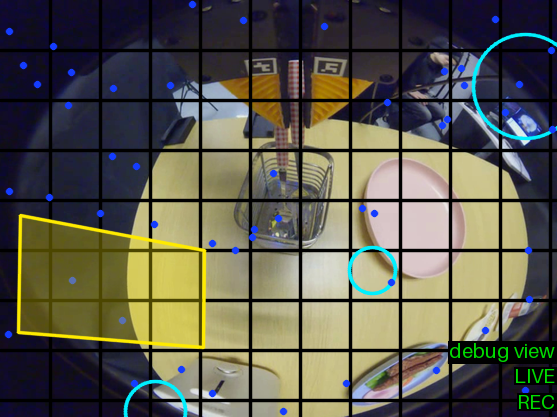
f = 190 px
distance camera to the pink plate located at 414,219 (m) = 0.233
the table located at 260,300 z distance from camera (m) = 0.212
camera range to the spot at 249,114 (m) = 0.317
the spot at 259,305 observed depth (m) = 0.210
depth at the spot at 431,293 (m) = 0.185
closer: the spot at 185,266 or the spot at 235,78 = spot at 235,78
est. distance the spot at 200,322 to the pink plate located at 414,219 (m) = 0.365
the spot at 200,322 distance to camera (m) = 0.198
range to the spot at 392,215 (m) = 0.239
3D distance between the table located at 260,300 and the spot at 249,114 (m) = 0.361
